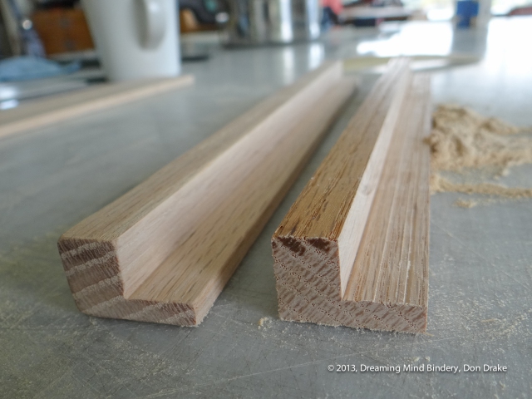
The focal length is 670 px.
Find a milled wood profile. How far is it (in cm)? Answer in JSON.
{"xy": [198, 209], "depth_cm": 27.9}
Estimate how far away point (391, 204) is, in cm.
27.9
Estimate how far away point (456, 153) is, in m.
0.343
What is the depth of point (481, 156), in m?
0.338
